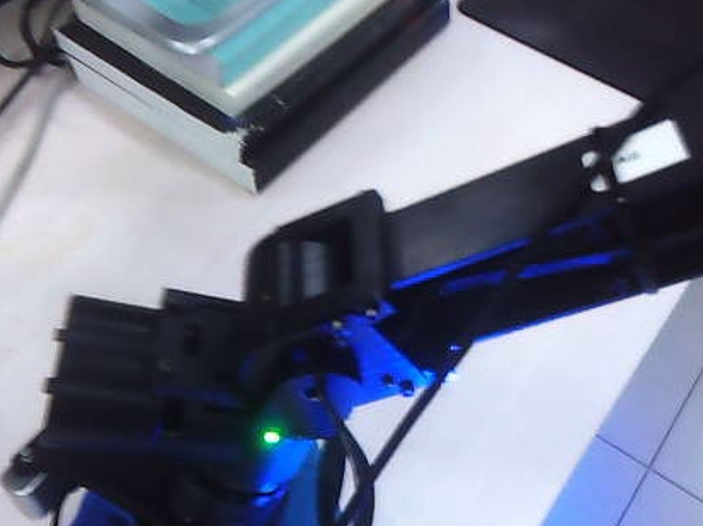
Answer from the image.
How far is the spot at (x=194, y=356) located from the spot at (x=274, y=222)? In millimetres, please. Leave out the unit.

347

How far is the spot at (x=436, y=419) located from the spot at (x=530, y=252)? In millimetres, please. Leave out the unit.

320

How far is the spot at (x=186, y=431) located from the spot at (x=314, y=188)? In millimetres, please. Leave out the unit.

381

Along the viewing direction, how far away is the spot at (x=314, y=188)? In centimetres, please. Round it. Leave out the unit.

65

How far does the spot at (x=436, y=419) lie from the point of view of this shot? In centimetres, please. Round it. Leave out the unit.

53

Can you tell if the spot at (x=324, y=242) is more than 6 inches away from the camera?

yes

